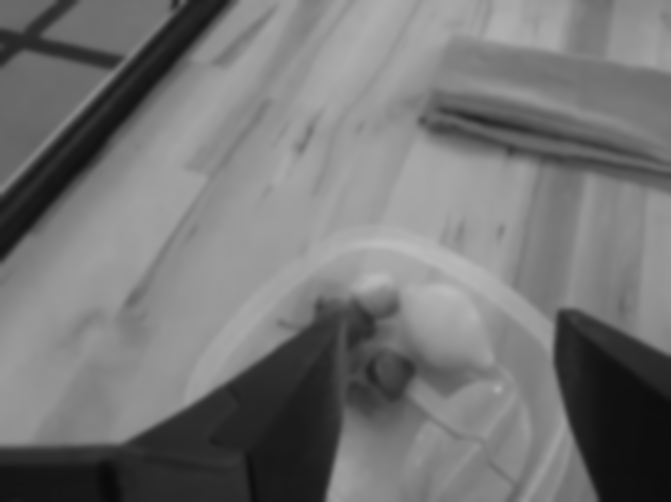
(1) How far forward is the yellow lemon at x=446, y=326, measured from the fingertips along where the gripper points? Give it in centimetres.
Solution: 16.5cm.
